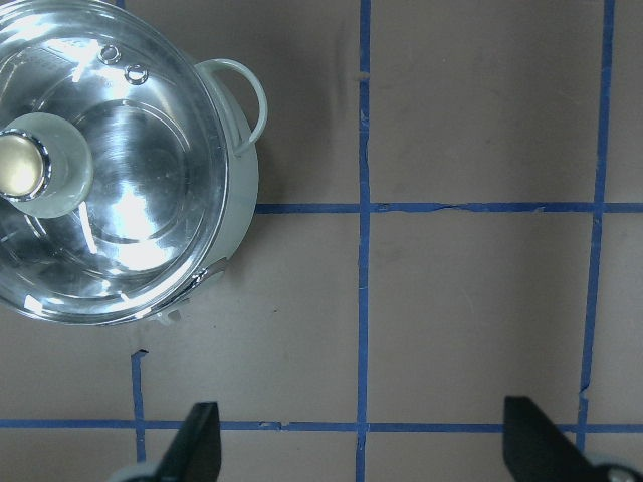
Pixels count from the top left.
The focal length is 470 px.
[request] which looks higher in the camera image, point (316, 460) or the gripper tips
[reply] the gripper tips
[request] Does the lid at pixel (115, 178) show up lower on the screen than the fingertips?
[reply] no
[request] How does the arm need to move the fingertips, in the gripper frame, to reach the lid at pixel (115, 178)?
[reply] 192 mm to the left, 84 mm up and 251 mm forward
